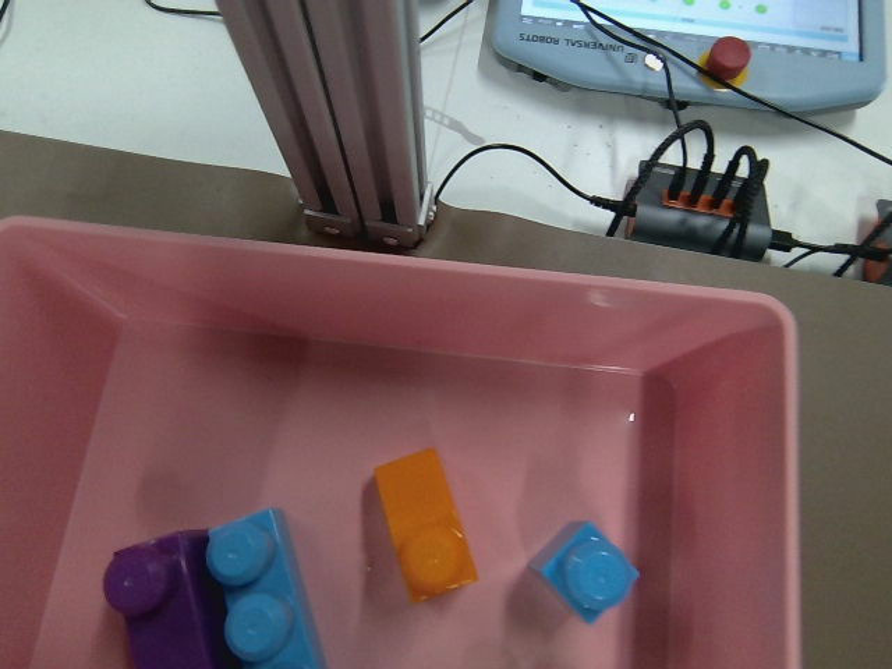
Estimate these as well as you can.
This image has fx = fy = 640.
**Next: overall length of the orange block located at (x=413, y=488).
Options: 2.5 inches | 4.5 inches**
2.5 inches

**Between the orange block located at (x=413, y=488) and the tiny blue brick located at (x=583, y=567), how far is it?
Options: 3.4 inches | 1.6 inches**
3.4 inches

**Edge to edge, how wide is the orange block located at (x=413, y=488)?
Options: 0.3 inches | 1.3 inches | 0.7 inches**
1.3 inches

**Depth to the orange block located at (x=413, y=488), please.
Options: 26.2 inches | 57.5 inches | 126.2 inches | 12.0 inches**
12.0 inches

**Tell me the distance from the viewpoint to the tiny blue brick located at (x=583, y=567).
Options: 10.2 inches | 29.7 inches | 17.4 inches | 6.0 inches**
10.2 inches

